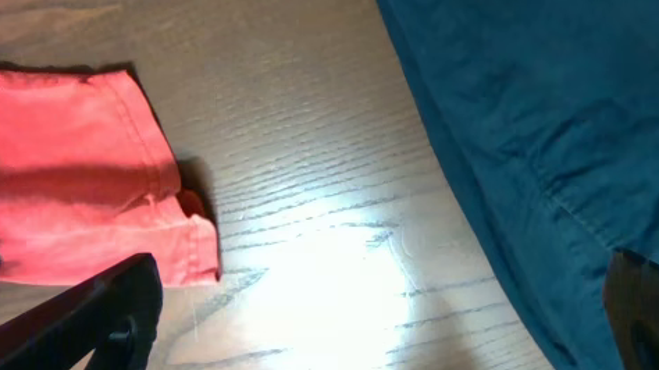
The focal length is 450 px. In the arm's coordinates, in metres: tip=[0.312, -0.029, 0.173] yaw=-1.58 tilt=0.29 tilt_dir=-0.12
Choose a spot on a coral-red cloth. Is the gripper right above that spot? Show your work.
Coral-red cloth: at (59, 182)
Where the gripper would land: (369, 136)
Offset right in the image ~ -0.193 m
Offset up in the image ~ -0.030 m
Image right, in the arm's axes = (cos(yaw), sin(yaw)) = (cos(-1.58), sin(-1.58)) = (-0.009, -1.000)
Image up, in the arm's axes = (-sin(yaw), cos(yaw)) = (1.000, -0.009)
Move = offset right * image right + offset up * image up = -0.193 * (-0.009, -1.000) + (-0.030) * (1.000, -0.009) = (-0.028, 0.193) m
Target = tip + move = (0.312, -0.029) + (-0.028, 0.193) = (0.284, 0.164) m
Distance to move = sqrt((-0.028)**2 + 0.193**2) = 0.195 m
Lined up (within 0.02 m)? 0.195 >= 0.02, so no
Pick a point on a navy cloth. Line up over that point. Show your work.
Navy cloth: at (602, 0)
Where the gripper would land: (369, 136)
Offset right in the image ~ 0.127 m
Offset up in the image ~ 0.080 m
Image right, in the arm's axes = (cos(yaw), sin(yaw)) = (cos(-1.58), sin(-1.58)) = (-0.009, -1.000)
Image up, in the arm's axes = (-sin(yaw), cos(yaw)) = (1.000, -0.009)
Move = offset right * image right + offset up * image up = 0.127 * (-0.009, -1.000) + 0.080 * (1.000, -0.009) = (0.079, -0.128) m
Target = tip + move = (0.312, -0.029) + (0.079, -0.128) = (0.391, -0.157) m
Distance to move = sqrt(0.079**2 + (-0.128)**2) = 0.150 m
Lined up before moving (within 0.02 m)? 0.150 >= 0.02, so no
